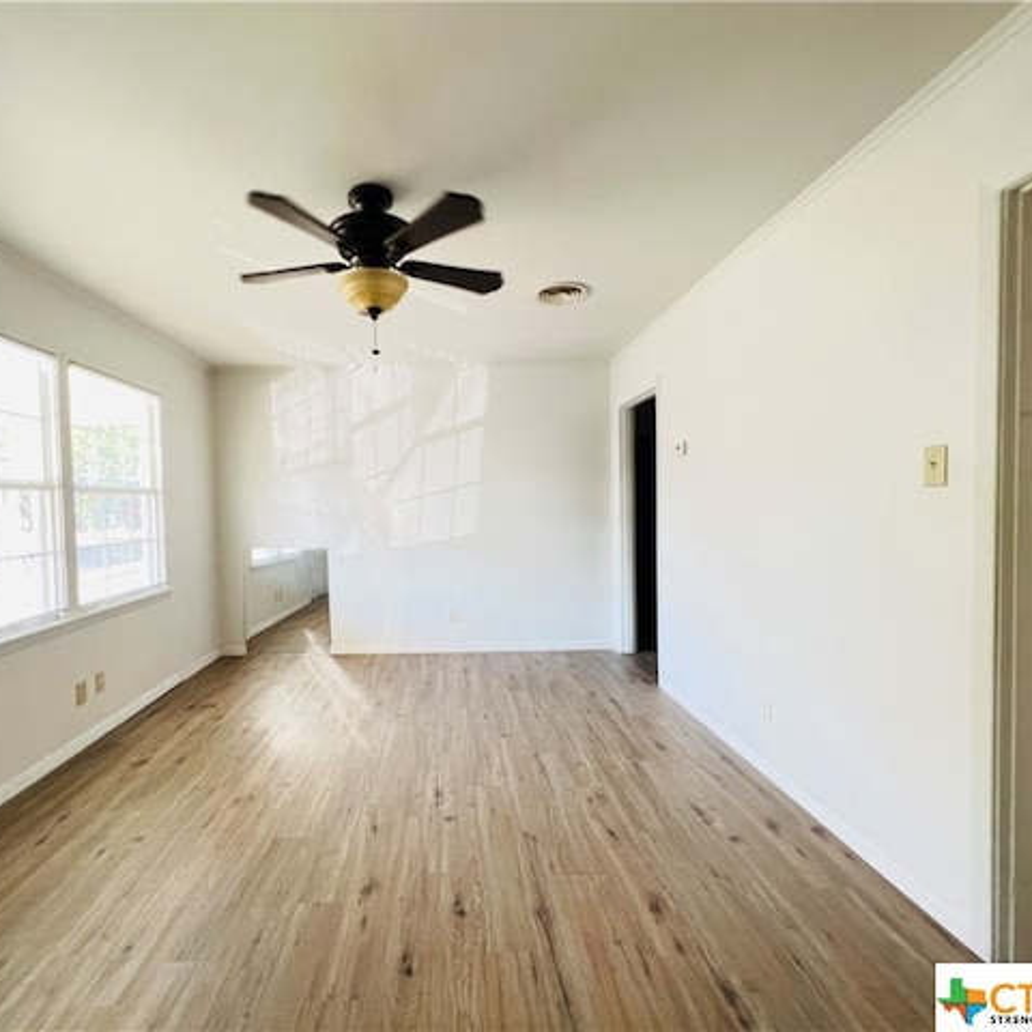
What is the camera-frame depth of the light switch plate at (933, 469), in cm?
155.6
